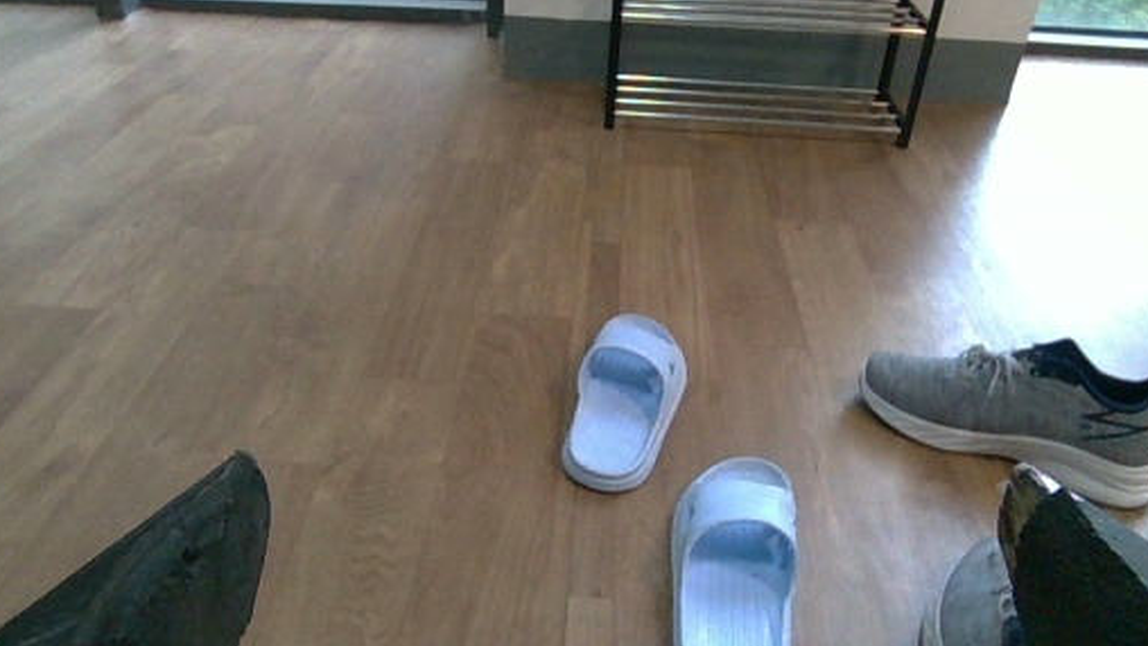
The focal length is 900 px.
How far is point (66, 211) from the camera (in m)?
1.256
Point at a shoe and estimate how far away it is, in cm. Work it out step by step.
Location: (1036, 407)
Edge pixels: (1008, 457), (1045, 345)
Size in pixels = sqrt((1045 - 1008)^2 + (457 - 345)^2) = 118 px
True size: about 10.8 cm
Depth = focal length * true size / size in pixels = 900 * 10.8 / 118 = 82.4 cm
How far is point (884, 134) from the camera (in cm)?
152.9
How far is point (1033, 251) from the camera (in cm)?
118.4
